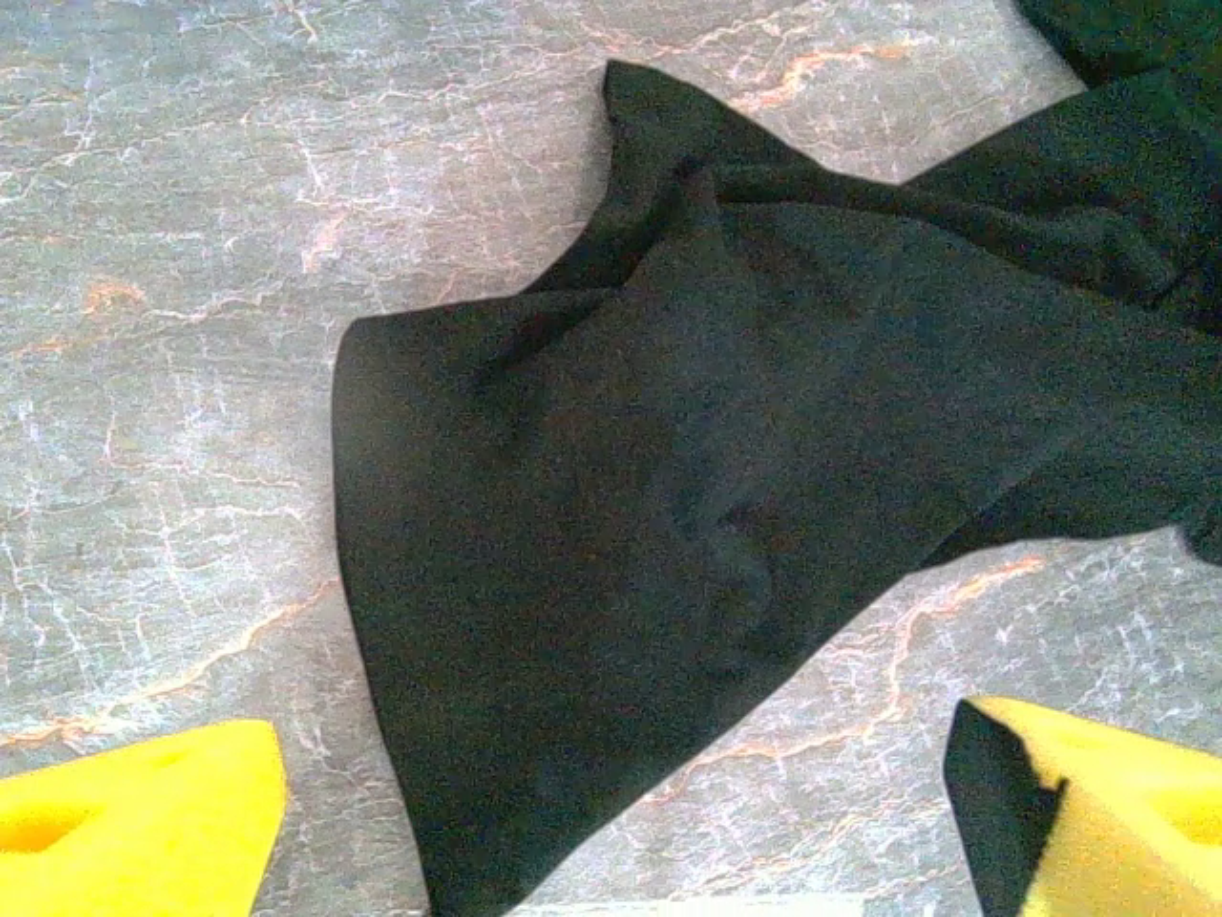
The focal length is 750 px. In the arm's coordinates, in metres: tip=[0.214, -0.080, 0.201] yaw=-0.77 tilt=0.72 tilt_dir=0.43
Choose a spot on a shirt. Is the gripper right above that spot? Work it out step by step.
Shirt: at (726, 518)
Going straight down, the gripper lands at: (464, 663)
Error right in the picture ≈ 0.103 m
Error up in the picture ≈ 0.054 m
Picture right, in the arm's axes = (cos(yaw), sin(yaw)) = (cos(-0.77), sin(-0.77)) = (0.718, -0.696)
Picture up, in the arm's axes = (-sin(yaw), cos(yaw)) = (0.696, 0.718)
Move = error right × picture right + error up × picture up = 0.103 × (0.718, -0.696) + 0.054 × (0.696, 0.718) = (0.112, -0.033) m
New position = tip + move = (0.214, -0.080) + (0.112, -0.033) = (0.326, -0.113) m
Length of the move = √(0.112² + (-0.033)²) = 0.117 m
Lined up (within 0.02 m)? 0.117 ≥ 0.02, so no
